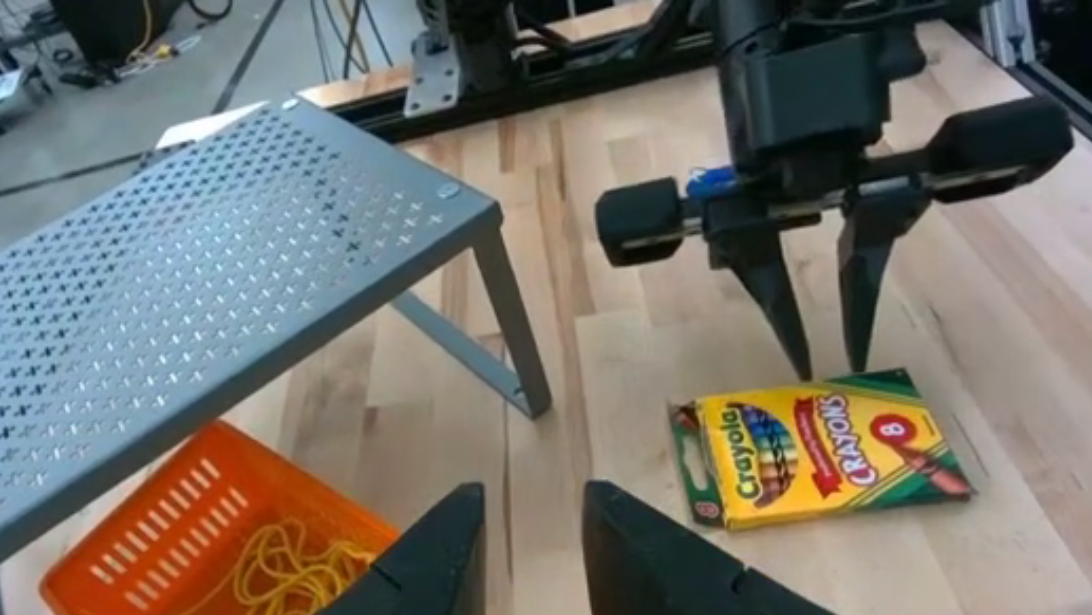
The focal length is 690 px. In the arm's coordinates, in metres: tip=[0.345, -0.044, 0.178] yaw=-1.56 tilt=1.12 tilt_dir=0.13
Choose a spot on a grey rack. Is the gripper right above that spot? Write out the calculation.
Grey rack: at (132, 318)
Going straight down, the gripper lands: below the image
Error right in the image: about -0.165 m
Error up in the image: about 0.149 m
Image right, in the arm's axes = (cos(yaw), sin(yaw)) = (cos(-1.56), sin(-1.56)) = (0.011, -1.000)
Image up, in the arm's axes = (-sin(yaw), cos(yaw)) = (1.000, 0.011)
Move = error right * image right + error up * image up = -0.165 * (0.011, -1.000) + 0.149 * (1.000, 0.011) = (0.147, 0.167) m
Goal = tip + move = (0.345, -0.044) + (0.147, 0.167) = (0.492, 0.123) m
Distance to move = sqrt(0.147^2 + 0.167^2) = 0.222 m
Lined up (within 0.02 m)? 0.222 >= 0.02, so no
